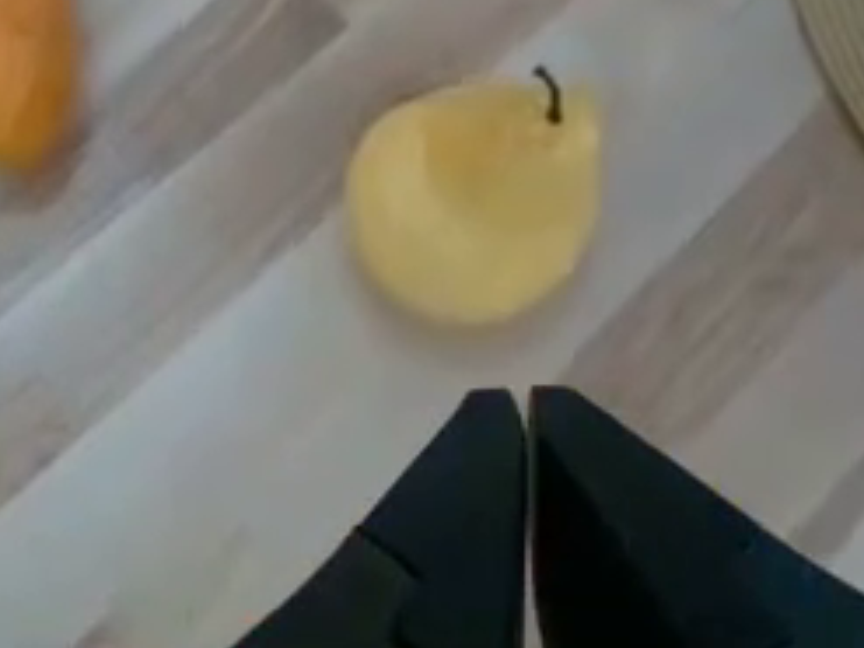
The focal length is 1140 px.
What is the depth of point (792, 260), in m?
0.390
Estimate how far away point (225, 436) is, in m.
0.345
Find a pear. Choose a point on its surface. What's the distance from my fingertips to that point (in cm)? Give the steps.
Where the fingertips would meet: pixel (522, 441), depth ≈ 11.0 cm
Pear: pixel (470, 183), depth ≈ 31.7 cm
Forward = object depth - fingertip depth = 31.7 - 11.0 = 20.7 cm
Right of the fingertips ≈ 0.5 cm
Down from the fingertips ≈ -3.5 cm
Straight-line distance = √(forward² + right² + down²) = √(20.7² + 0.5² + (-3.5)²) = 21.0 cm
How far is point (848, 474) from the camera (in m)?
0.374
